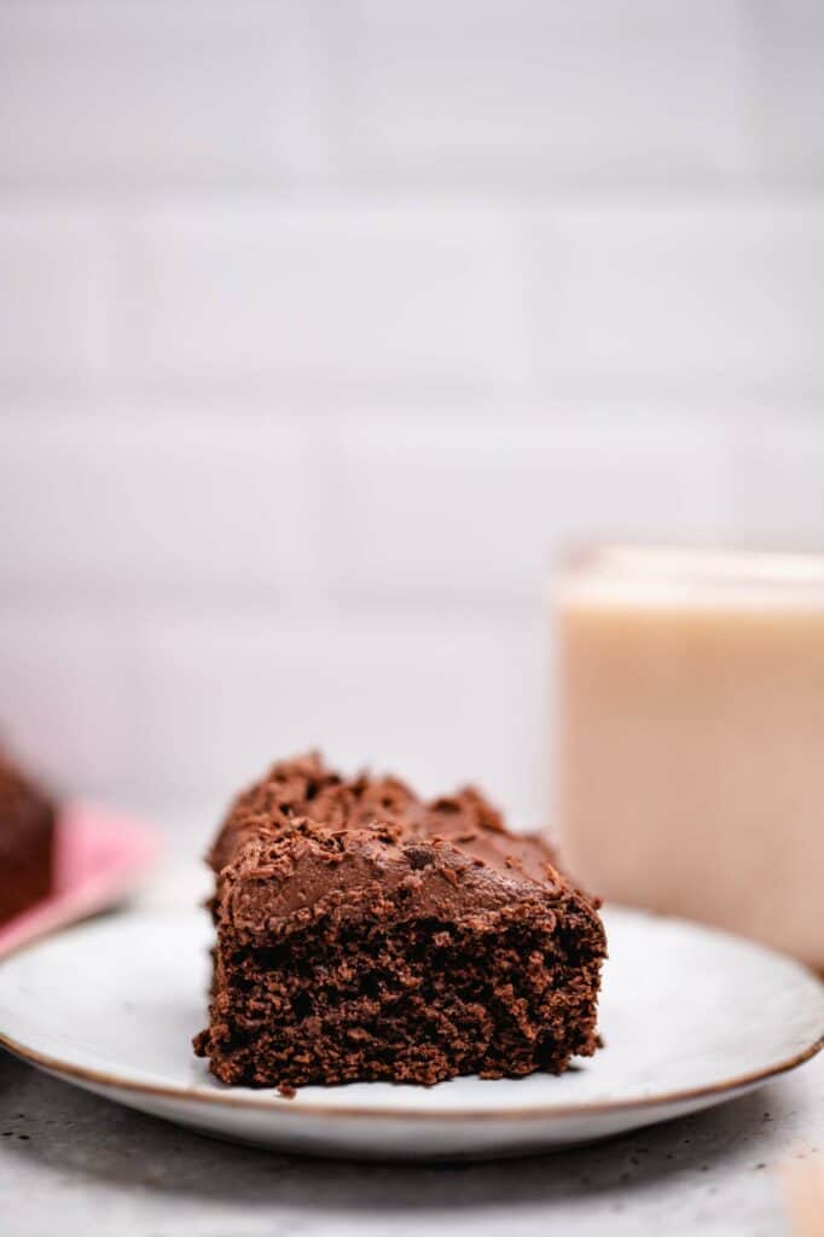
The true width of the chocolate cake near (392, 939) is 66 mm.
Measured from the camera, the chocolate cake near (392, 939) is 382 mm away.
